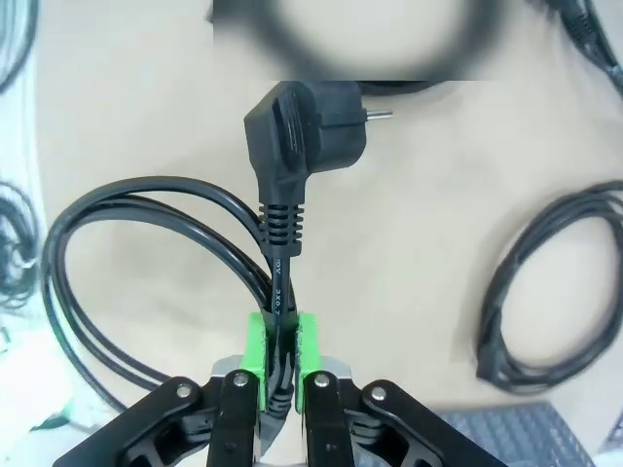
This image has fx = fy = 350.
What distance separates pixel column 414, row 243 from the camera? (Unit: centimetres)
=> 22.6
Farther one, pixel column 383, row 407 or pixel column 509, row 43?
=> pixel column 509, row 43
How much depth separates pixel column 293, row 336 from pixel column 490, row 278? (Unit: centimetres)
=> 7.9
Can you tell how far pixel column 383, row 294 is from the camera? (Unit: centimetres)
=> 24.4
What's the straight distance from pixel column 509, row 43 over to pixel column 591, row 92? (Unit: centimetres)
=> 6.3
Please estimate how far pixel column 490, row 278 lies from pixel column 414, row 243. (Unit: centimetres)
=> 5.8
